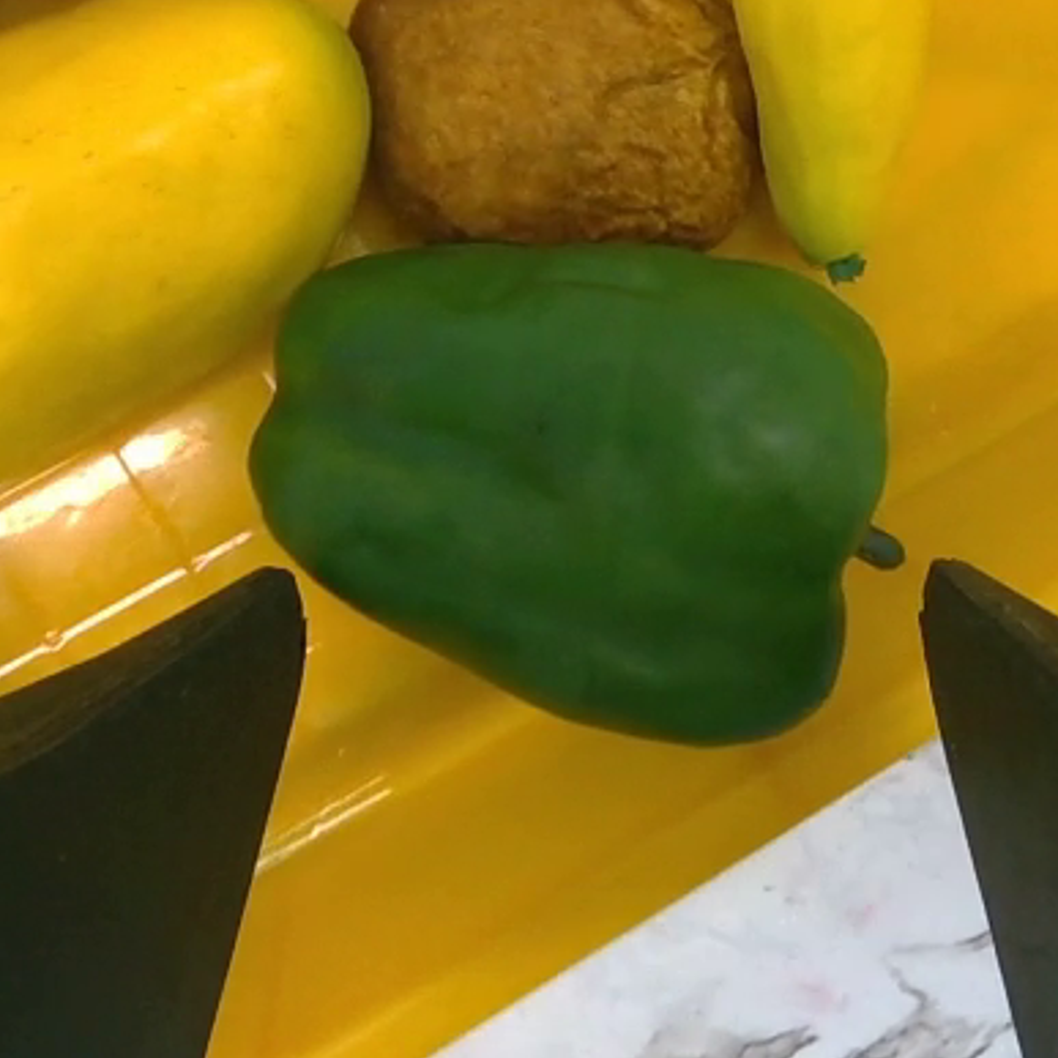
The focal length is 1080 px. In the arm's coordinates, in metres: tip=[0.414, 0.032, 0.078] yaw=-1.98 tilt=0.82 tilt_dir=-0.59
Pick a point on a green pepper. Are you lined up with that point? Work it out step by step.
Green pepper: pixel (586, 466)
Going straight down, the gripper lands at: (608, 593)
Error right in the picture ~ -0.005 m
Error up in the picture ~ 0.019 m
Picture right, in the arm's axes = (cos(yaw), sin(yaw)) = (cos(-1.98), sin(-1.98)) = (-0.398, -0.917)
Picture up, in the arm's axes = (-sin(yaw), cos(yaw)) = (0.917, -0.398)
Move = error right * picture right + error up * picture up = -0.005 * (-0.398, -0.917) + 0.019 * (0.917, -0.398) = (0.019, -0.003) m
New position = tip + move = (0.414, 0.032) + (0.019, -0.003) = (0.433, 0.029) m
Length of the move = sqrt(0.019**2 + (-0.003)**2) = 0.019 m
Lined up (within 0.02 m)? 0.019 < 0.02, so yes
